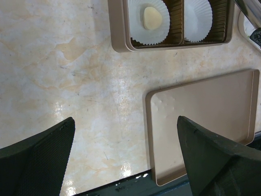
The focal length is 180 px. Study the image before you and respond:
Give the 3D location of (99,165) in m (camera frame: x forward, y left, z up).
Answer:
(0.312, 0.056, -0.121)

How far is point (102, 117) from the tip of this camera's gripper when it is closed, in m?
0.15

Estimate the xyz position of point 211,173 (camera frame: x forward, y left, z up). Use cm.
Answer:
(9.0, -4.1, -3.8)

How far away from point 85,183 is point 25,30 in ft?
0.85

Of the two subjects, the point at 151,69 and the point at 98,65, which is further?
the point at 151,69

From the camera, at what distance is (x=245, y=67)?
0.43 m

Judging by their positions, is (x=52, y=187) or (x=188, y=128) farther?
(x=188, y=128)

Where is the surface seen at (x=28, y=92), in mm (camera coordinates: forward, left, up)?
(238, 141, 8)

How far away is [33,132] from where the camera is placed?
0.826 feet

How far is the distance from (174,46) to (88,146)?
21.1cm

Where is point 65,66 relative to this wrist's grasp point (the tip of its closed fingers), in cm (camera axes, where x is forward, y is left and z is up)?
(10.3, 9.1, 6.5)

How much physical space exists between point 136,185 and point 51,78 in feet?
0.87

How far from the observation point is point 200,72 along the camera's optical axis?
0.37 m

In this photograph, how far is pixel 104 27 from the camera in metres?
0.27

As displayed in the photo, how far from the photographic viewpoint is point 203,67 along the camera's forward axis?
1.222 feet

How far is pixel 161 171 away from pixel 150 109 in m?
0.15

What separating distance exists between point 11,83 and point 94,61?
11.7 centimetres

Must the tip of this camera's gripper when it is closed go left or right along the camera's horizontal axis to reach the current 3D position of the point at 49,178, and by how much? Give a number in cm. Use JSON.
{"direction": "left", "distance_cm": 4.2}

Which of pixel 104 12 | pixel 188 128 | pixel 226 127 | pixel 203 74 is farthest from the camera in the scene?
pixel 226 127

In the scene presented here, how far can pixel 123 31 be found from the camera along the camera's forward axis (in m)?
0.23

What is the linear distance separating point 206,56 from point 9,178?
1.260 ft

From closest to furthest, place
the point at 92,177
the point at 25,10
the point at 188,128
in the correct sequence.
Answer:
the point at 188,128 < the point at 25,10 < the point at 92,177

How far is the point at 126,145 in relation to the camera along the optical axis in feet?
1.08

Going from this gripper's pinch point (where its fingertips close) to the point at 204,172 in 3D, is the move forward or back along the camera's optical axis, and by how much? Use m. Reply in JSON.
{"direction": "back", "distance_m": 0.051}

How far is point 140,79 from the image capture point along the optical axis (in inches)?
12.28

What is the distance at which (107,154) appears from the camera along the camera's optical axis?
31.4 centimetres

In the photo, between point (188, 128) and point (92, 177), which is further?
point (92, 177)
